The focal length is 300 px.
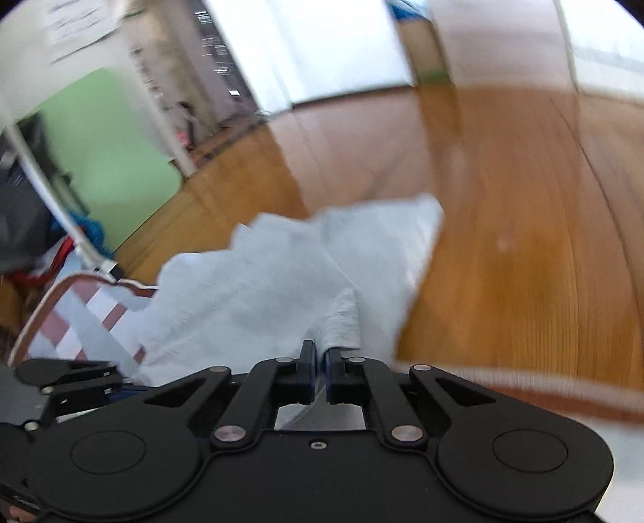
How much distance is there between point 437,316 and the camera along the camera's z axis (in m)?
0.24

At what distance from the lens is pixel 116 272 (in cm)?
55.5

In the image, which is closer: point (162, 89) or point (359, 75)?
point (359, 75)

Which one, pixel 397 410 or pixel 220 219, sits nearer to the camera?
pixel 397 410

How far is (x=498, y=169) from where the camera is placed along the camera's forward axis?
36.5cm

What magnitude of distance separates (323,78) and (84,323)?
4.438 feet

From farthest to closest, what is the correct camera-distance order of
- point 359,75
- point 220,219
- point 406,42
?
point 359,75, point 406,42, point 220,219

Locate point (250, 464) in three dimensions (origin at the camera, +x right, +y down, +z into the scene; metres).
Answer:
(-0.013, 0.035, 0.049)

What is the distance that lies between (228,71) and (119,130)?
5.587 feet

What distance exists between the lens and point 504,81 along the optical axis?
0.69 m

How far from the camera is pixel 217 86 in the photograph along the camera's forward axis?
6.797ft

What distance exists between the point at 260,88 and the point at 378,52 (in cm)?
84.6

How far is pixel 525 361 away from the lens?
0.17 metres

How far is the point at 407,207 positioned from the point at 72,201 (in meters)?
0.93

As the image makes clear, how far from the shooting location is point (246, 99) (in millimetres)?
2104

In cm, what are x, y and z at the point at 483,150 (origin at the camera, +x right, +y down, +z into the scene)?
(28.1, -22.0, 42.0)

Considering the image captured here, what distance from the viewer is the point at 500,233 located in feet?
0.91

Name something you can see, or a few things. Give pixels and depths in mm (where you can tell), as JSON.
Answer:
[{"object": "cloth", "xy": [281, 290]}, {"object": "green wall", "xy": [100, 153], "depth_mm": 708}]
